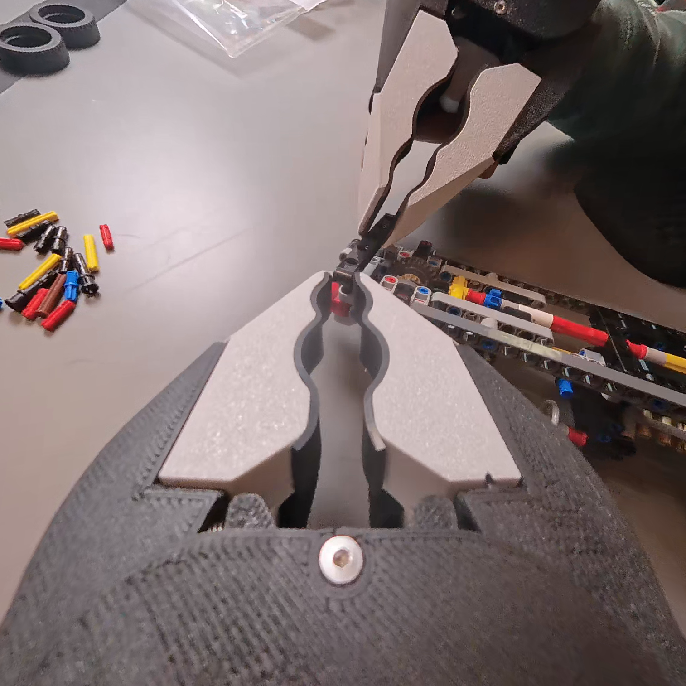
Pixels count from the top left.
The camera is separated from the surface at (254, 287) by 20 centimetres.
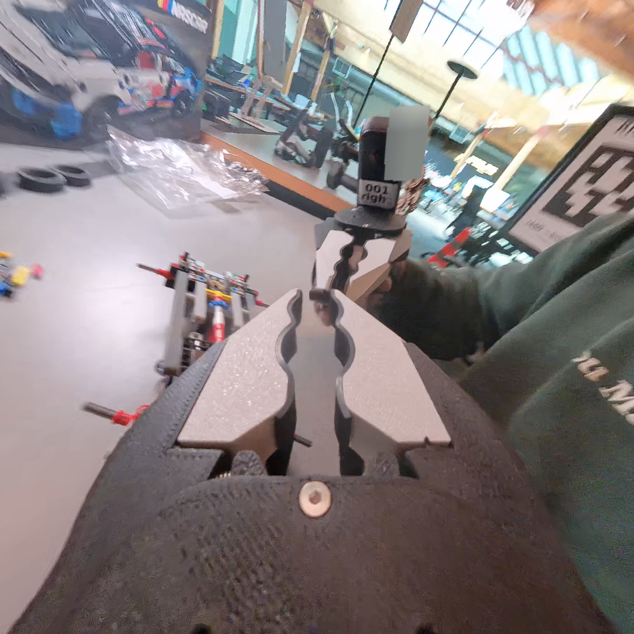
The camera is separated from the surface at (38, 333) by 20 centimetres.
